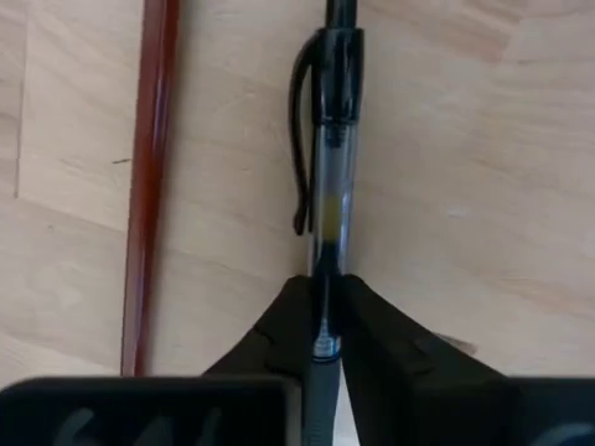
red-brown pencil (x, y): (149, 174)
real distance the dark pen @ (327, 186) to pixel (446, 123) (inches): 1.3
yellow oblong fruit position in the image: No yellow oblong fruit visible.
